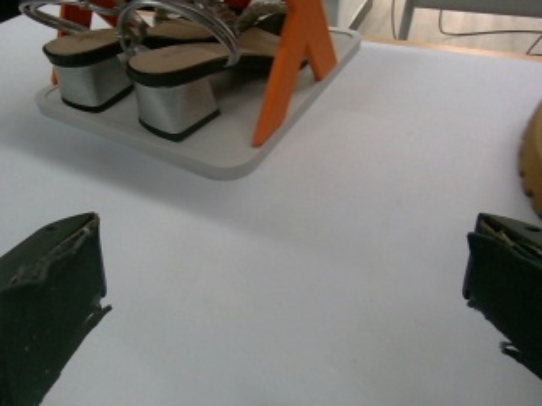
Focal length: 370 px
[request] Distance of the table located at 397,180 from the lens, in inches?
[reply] 9.9 in
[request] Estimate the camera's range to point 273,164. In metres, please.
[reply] 0.268 m
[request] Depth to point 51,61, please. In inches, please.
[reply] 11.3 in
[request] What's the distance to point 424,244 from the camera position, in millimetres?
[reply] 215 mm
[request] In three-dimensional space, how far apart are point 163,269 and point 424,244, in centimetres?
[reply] 15.0 cm
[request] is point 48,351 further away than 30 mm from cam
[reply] yep
